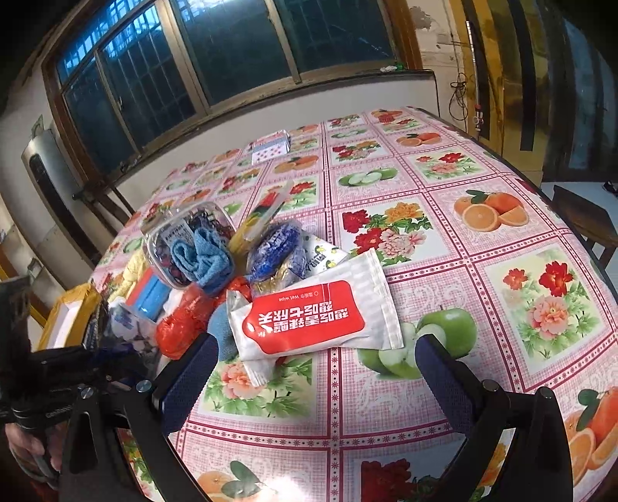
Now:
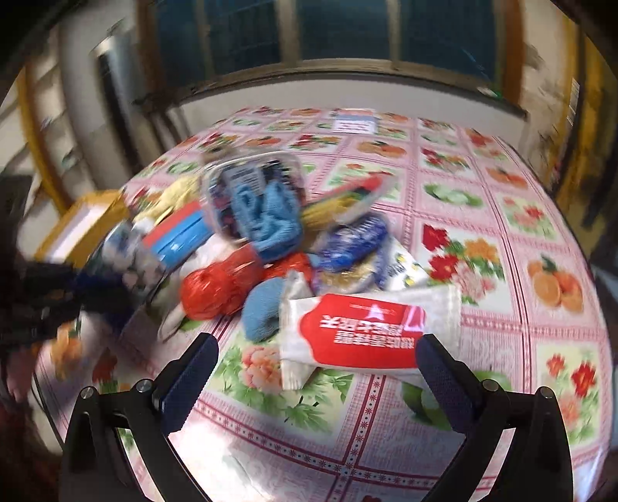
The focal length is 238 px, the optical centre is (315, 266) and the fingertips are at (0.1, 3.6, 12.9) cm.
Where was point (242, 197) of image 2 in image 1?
[177, 249]
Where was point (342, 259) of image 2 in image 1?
[262, 268]
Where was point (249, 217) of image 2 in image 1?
[186, 263]
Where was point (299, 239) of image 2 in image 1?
[231, 266]
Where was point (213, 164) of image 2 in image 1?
[149, 233]
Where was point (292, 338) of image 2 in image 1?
[241, 341]
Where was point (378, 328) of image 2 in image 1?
[308, 310]
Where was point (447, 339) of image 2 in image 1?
[380, 297]
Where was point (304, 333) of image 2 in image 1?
[248, 333]
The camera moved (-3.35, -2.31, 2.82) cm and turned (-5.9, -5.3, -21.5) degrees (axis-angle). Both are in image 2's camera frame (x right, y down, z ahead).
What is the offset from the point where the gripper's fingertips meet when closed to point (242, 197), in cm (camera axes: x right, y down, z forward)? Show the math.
Match in image 1: (177, 249)
Lens distortion: too large to triangulate
Depth by eye ≈ 15.4 cm
Right of the camera ≈ -5.0 cm
Down from the camera ≈ -4.8 cm
Offset = (right, down, depth) − fingertips = (-5.0, -4.8, 15.4) − (0.1, 3.6, 12.9) = (-5.1, -8.4, 2.5) cm
Would the fingertips close on that exact spot? no
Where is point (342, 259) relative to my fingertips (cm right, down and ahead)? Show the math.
Match in image 1: (262, 268)
Lens distortion: small
Without the rotation = (262, 268) rotated by (5.9, 5.3, 21.5) degrees = (291, 229)
Shift in x = 291 − 342 = -51 px
Pixels from centre = 291 − 315 = -24 px
Depth = (focal length × move right − pixels from centre × move ahead) / shift = (238 × (-3.35) − (-24) × 2.82) / (-51) = (-797.3 − (-67.68)) / (-51) = -729.62 / (-51) = 14.3 cm
Right of the camera = (x − centre x) × depth / focal length = (342 − 315) × 14.3 / 238 = 1.6 cm
Down from the camera = (y − centre y) × depth / focal length = (259 − 266) × 14.3 / 238 = -0.4 cm
Offset = (right, down, depth) − fingertips = (1.6, -0.4, 14.3) − (0.1, 3.6, 12.9) = (1.5, -4.0, 1.4) cm
Would the fingertips close on that exact spot? no
